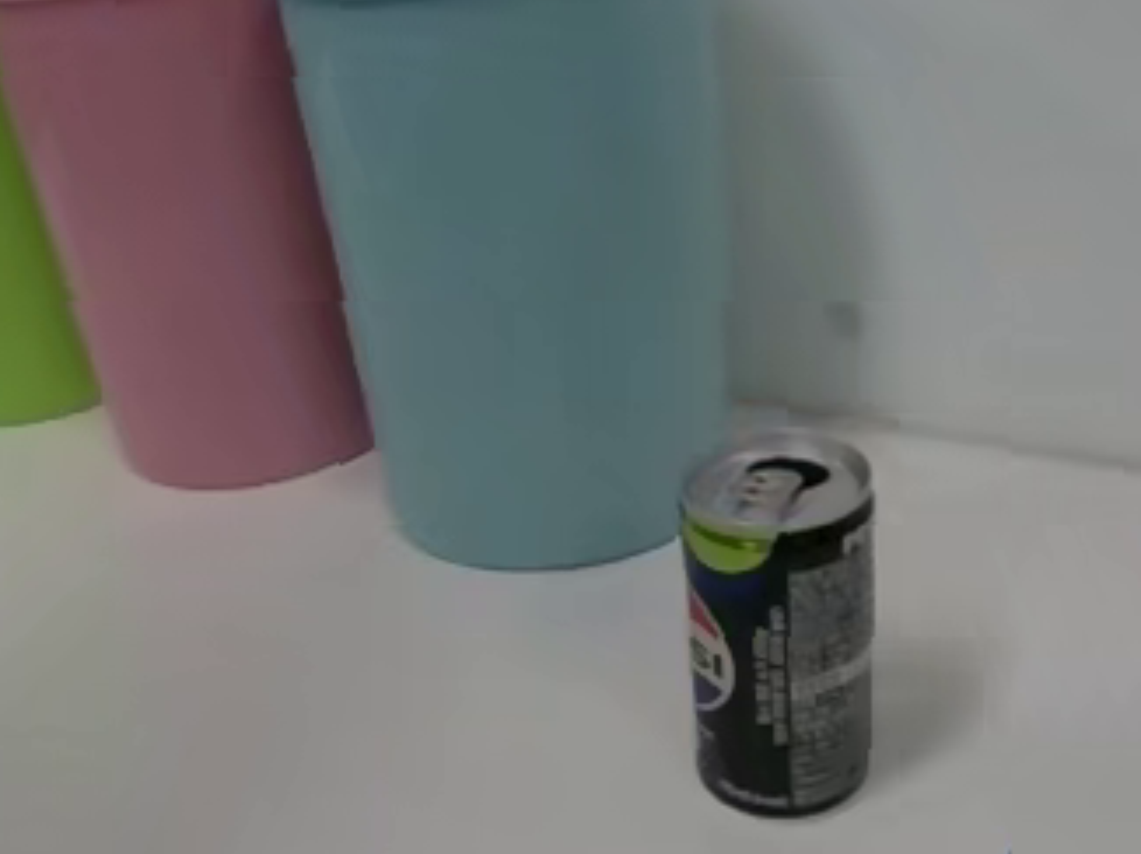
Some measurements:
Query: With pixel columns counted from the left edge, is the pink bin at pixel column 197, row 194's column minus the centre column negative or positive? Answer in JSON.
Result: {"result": "negative"}
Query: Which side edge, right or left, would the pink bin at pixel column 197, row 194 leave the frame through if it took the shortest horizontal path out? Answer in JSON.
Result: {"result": "left"}
